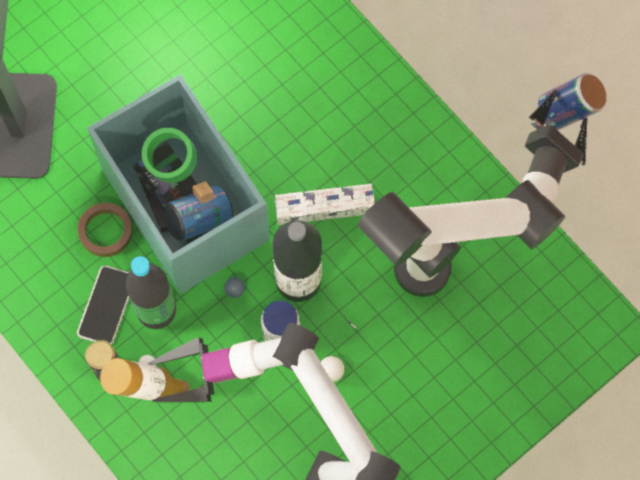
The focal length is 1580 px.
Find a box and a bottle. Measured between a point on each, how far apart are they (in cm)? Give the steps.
Box: pixel (324, 204), depth: about 303.2 cm
Bottle: pixel (297, 260), depth: about 278.2 cm
Difference across the image: about 11.5 cm
Depth difference = 303.2 - 278.2 = 25.0 cm
Straight-line distance = sqrt(difference across the image^2 + depth difference^2) = sqrt(11.5^2 + 25.0^2) = 27.5 cm
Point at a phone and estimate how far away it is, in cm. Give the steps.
Pixel: (105, 306)
Edges: (94, 341), (119, 270)
Apparent size = sqrt((119 - 94)^2 + (341 - 270)^2) = 75 px
Physical size: about 14.4 cm
Depth = focal length * physical size / apparent size = 1580 * 14.4 / 75 = 303.4 cm
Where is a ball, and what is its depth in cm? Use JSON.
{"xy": [234, 287], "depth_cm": 298.3}
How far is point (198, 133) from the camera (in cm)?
305.9
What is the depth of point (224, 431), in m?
2.940
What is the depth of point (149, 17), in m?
3.193
